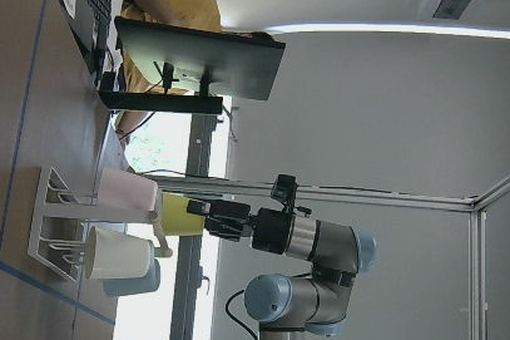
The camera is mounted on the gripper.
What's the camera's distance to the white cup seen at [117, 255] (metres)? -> 0.812 metres
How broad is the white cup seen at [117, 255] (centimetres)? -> 6.4 centimetres
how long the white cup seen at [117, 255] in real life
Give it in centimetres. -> 9.3 centimetres
